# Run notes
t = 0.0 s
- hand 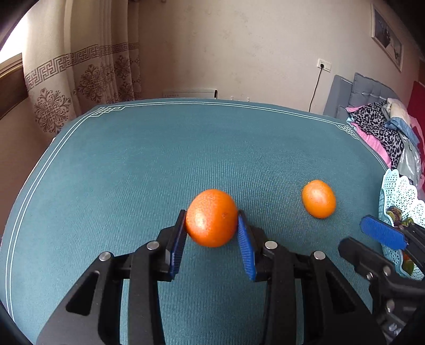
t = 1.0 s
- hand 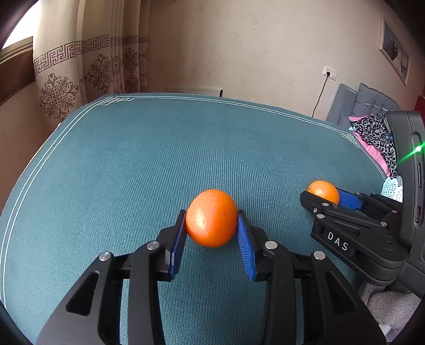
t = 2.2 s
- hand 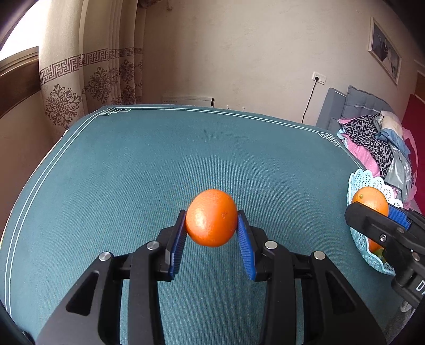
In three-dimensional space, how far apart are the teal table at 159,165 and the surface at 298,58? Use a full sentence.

The distance from the teal table at 159,165 to the surface at 298,58 is 149.0 centimeters.

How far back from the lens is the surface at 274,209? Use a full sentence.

Seen from the camera, the surface at 274,209 lies at a depth of 20.2 centimeters.

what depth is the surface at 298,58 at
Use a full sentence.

Looking through the camera, the surface at 298,58 is about 98.5 centimeters away.

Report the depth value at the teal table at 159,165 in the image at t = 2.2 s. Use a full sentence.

The range from the camera to the teal table at 159,165 in the image at t = 2.2 s is 22.8 centimeters.

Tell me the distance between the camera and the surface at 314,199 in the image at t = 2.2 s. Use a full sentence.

The camera is separated from the surface at 314,199 in the image at t = 2.2 s by 22.2 centimeters.

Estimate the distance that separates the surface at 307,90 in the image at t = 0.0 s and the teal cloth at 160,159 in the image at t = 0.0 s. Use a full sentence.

The 3D distance between the surface at 307,90 in the image at t = 0.0 s and the teal cloth at 160,159 in the image at t = 0.0 s comes to 153.5 centimeters.

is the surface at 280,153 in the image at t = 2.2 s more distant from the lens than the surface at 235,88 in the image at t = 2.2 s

no

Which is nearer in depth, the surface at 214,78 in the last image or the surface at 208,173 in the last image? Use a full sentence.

Out of the surface at 214,78 in the last image and the surface at 208,173 in the last image, closest to the camera is the surface at 208,173 in the last image.

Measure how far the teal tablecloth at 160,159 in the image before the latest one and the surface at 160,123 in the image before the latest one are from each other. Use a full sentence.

The teal tablecloth at 160,159 in the image before the latest one and the surface at 160,123 in the image before the latest one sit about 8.8 centimeters from each other.

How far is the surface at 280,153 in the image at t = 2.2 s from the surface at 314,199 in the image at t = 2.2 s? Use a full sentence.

Between the surface at 280,153 in the image at t = 2.2 s and the surface at 314,199 in the image at t = 2.2 s, the distance is 11.6 centimeters.

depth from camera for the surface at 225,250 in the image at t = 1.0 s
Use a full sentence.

The surface at 225,250 in the image at t = 1.0 s has a depth from the camera of 12.6 centimeters.

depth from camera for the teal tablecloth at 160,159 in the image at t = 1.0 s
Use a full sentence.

The range from the camera to the teal tablecloth at 160,159 in the image at t = 1.0 s is 18.5 centimeters.

